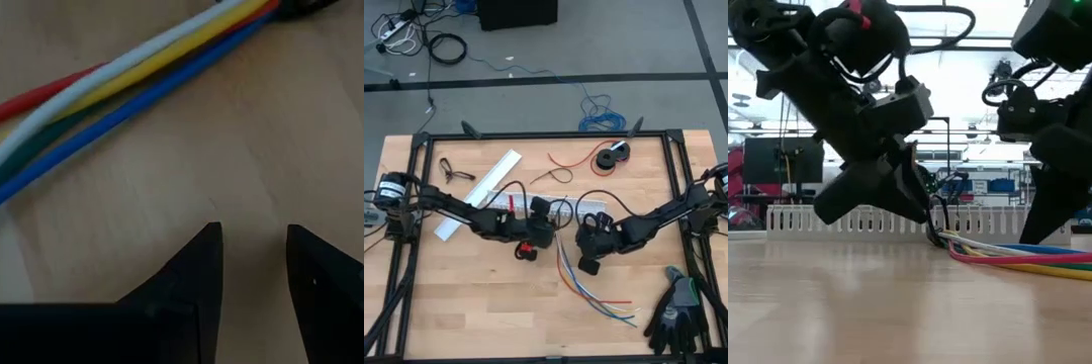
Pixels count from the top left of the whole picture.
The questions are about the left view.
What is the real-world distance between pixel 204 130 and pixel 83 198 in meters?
0.051

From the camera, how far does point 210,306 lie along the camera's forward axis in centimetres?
7.6

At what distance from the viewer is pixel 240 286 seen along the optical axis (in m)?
0.112

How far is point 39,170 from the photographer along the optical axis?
12.1cm

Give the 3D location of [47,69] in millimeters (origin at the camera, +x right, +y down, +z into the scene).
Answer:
(-52, -44, 134)

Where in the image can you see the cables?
(66,121)

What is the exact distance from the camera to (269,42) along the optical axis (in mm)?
128

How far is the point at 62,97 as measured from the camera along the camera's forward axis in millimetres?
118

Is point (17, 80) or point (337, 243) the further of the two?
point (17, 80)

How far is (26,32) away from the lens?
0.137 m

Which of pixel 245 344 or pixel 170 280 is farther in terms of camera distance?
pixel 245 344

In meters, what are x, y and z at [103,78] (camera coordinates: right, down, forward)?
(-0.027, -0.036, 0.119)

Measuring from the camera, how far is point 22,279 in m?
0.120

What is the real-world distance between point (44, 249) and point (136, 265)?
33 millimetres

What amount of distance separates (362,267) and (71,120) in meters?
0.107

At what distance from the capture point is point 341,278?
0.065 metres

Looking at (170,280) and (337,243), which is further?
(337,243)
